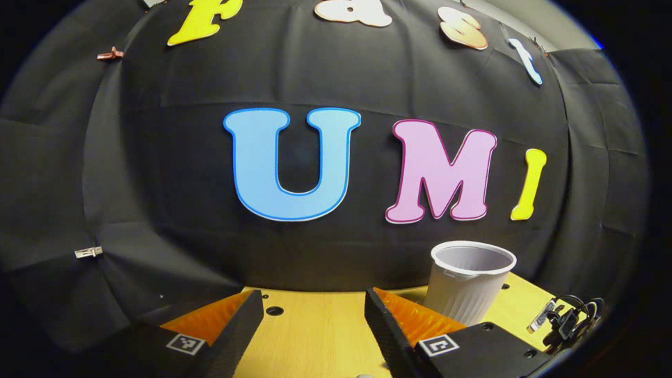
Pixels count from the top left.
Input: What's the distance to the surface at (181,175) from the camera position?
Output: 18.8 in
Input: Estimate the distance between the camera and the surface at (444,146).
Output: 19.9 in
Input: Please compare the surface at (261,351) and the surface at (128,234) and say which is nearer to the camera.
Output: the surface at (261,351)
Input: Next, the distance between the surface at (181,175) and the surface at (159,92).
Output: 11.3 in
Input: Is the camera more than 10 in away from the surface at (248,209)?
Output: yes
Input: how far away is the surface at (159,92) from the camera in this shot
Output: 16.3 in
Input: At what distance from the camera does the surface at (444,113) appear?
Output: 19.1 in
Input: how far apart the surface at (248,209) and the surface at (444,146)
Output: 20.5 in
